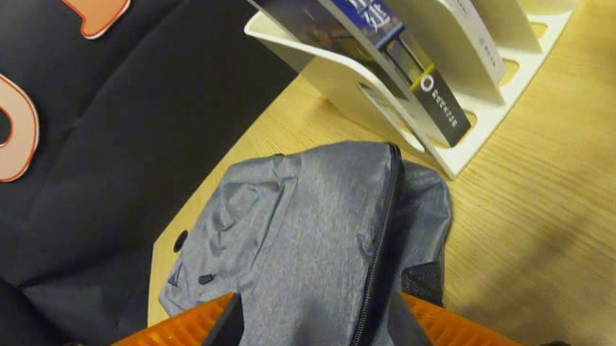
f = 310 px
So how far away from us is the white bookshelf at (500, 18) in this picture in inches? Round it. The white bookshelf at (500, 18) is at a depth of 9 in.
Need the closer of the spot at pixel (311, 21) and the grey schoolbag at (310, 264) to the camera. Comparing the spot at pixel (311, 21) with the grey schoolbag at (310, 264), the nearer to the camera is the spot at pixel (311, 21).
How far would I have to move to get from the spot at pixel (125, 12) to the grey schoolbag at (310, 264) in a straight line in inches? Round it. distance from the spot at pixel (125, 12) to the grey schoolbag at (310, 264) is roughly 23 in
